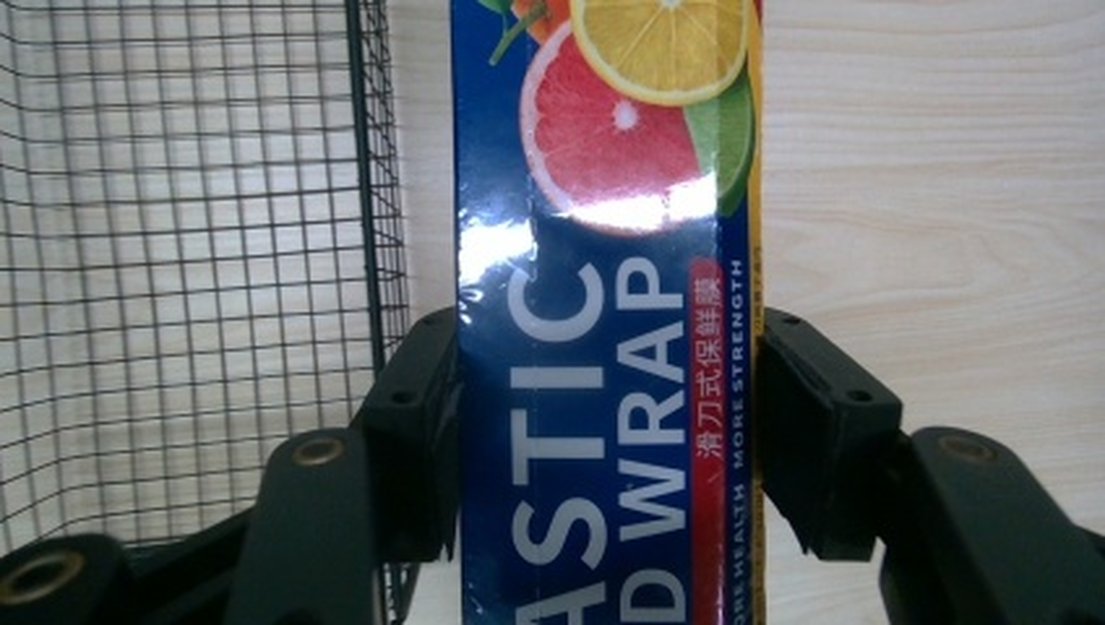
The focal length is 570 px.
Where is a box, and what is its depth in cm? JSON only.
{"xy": [608, 84], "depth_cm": 7.3}
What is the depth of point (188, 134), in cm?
23.3
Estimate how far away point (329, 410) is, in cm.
24.6
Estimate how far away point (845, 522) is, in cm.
7.0
